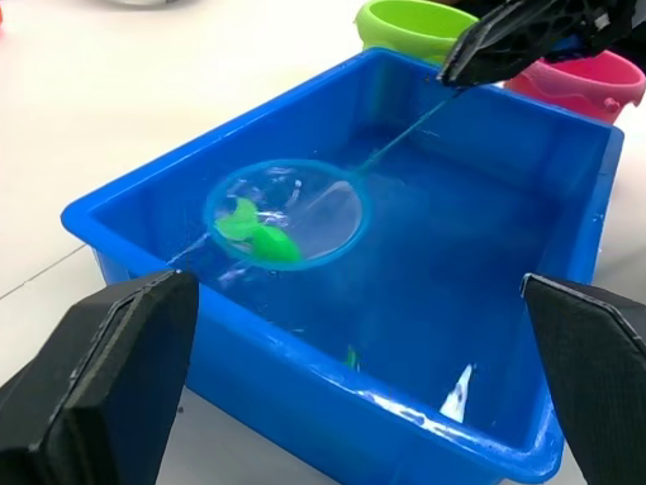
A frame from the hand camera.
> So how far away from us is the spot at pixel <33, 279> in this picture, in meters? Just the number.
0.263
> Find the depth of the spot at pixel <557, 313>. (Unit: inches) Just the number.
3.2
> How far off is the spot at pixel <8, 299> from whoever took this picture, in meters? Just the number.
0.252
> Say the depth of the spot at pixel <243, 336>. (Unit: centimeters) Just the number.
15.6
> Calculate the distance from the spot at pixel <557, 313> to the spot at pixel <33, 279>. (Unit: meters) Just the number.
0.263
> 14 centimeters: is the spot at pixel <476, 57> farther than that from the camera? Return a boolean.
true
